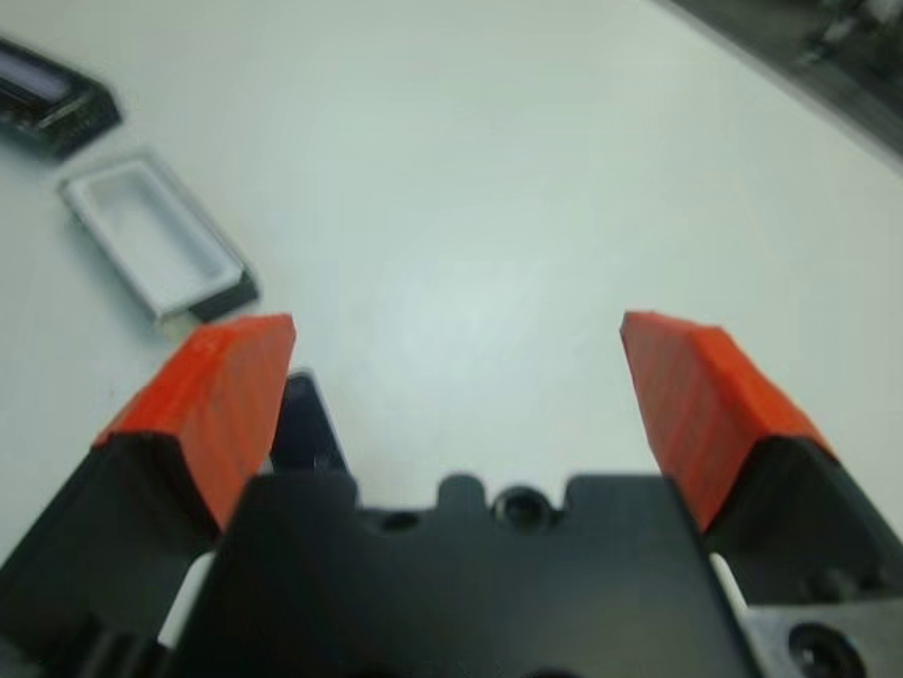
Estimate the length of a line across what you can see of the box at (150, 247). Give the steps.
Physical span ≈ 4.9 cm
Edges: (118, 272), (201, 208)
Span in the image = √((201 − 118)² + (272 − 208)²) = 105 px
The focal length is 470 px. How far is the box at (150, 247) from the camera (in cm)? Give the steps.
Depth = focal length × physical span ÷ span in the image = 470 × 4.9 ÷ 105 = 21.9 cm
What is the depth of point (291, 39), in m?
0.345
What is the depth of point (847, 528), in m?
0.061
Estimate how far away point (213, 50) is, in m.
0.326
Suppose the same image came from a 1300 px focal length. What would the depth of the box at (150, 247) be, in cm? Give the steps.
Depth = focal length × physical span ÷ span in the image = 1300 × 4.9 ÷ 105 = 60.7 cm
